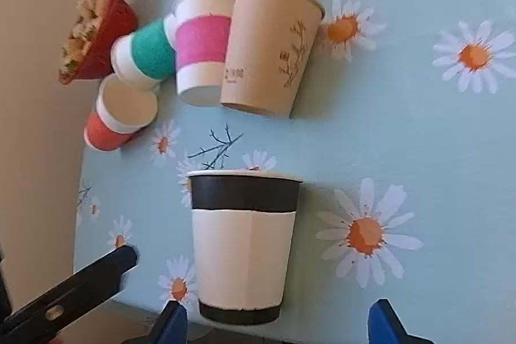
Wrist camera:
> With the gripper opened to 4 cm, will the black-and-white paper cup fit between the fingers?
no
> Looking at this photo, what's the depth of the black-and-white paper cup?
roughly 19.5 cm
